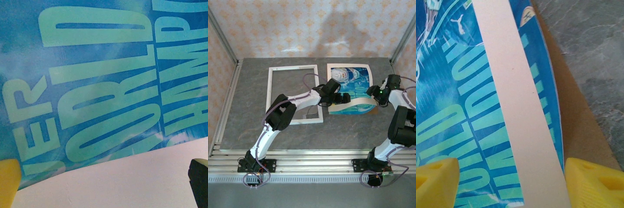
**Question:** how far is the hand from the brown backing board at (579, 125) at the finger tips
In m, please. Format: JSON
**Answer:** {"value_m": 0.078}

